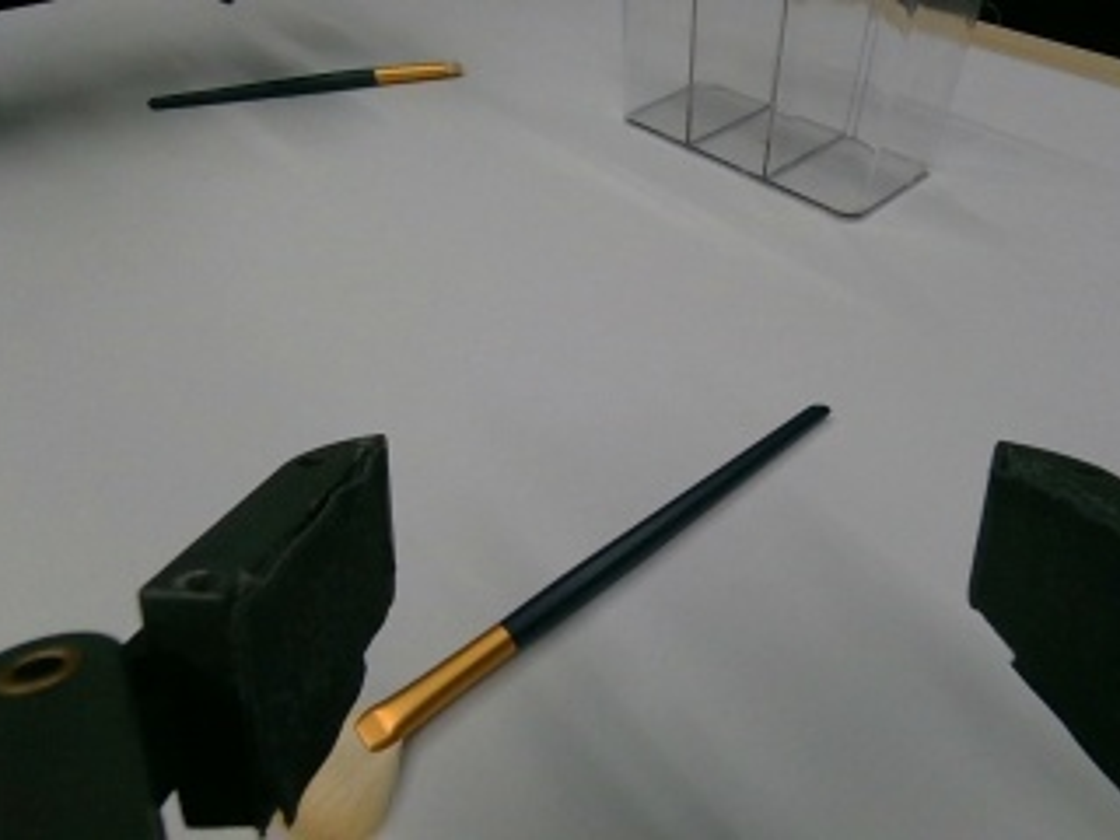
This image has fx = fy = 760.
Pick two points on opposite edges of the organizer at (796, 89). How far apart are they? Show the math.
Actual size ≈ 13.1 cm
Opposite edges: (628, 108), (946, 108)
Size in pixels = 946 − 628 = 318 px
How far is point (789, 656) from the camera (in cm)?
16.6
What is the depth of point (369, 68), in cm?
39.5
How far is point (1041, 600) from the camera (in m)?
0.084
